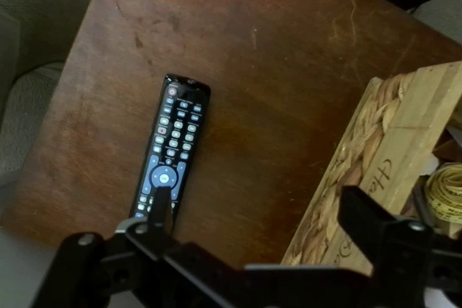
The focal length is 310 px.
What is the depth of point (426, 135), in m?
0.233
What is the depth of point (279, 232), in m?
0.366
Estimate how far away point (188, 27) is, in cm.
32.4
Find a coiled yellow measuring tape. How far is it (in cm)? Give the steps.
Location: (450, 190)
Opposite edges: (446, 163), (446, 222)
Apparent span = 222 - 163 = 59 px
True span ≈ 6.3 cm
Distance from the camera = focal length · true span / apparent span = 310 · 6.3 / 59 = 33.1 cm
